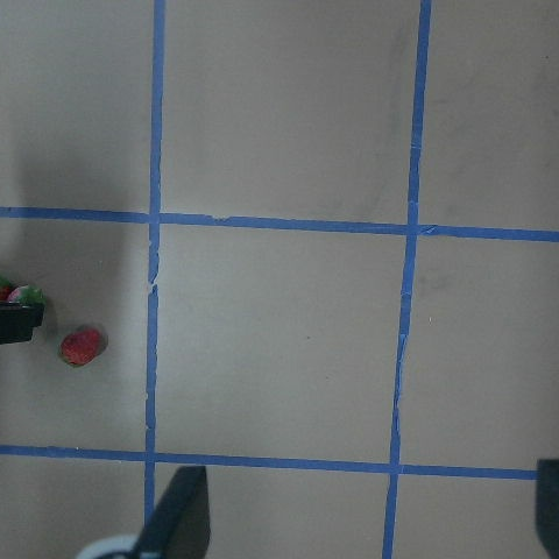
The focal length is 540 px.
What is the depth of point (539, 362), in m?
0.529
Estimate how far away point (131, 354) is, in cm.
52.8
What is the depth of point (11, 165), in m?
0.507
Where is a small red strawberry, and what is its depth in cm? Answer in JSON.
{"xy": [82, 346], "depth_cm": 50.1}
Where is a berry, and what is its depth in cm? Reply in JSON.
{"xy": [27, 294], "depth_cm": 49.7}
